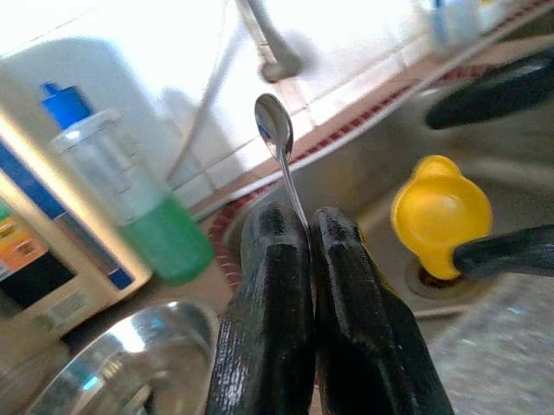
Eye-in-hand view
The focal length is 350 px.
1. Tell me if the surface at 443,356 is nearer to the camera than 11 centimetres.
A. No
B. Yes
A
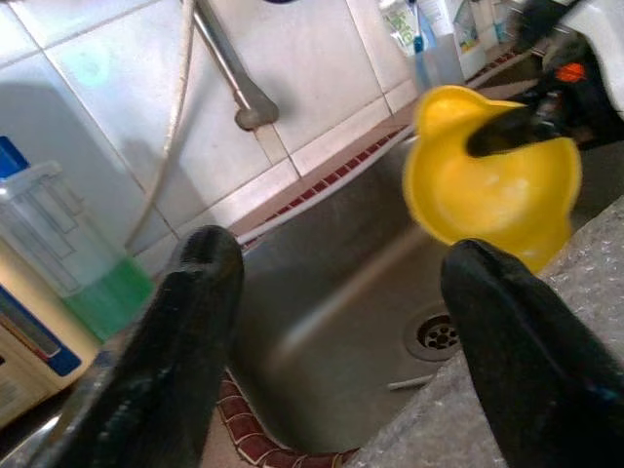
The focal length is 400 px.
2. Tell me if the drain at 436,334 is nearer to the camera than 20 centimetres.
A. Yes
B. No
B
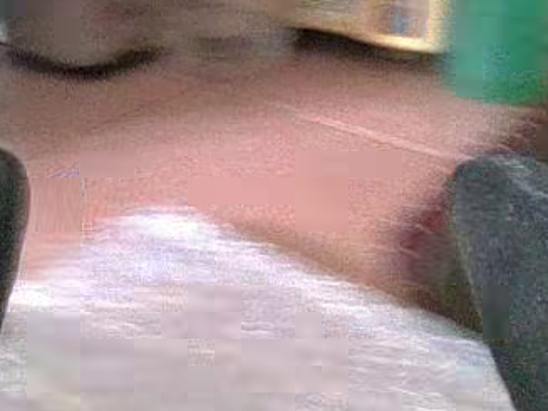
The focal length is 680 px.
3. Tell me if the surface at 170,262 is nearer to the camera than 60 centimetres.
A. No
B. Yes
B
